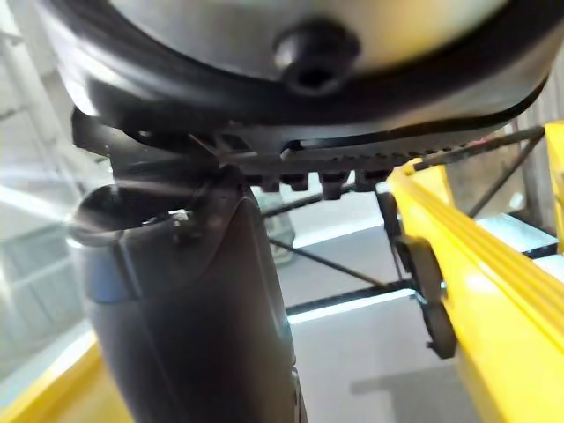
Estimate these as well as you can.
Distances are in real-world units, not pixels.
The distance of pixel column 176, row 211 from pixel column 220, row 172 is about 0.7 in.
The straight-line distance between pixel column 144, row 169 and pixel column 193, row 283 is 1.4 in.
A string stretched from pixel column 409, row 143 to pixel column 224, row 283 would measure 2.5 in.
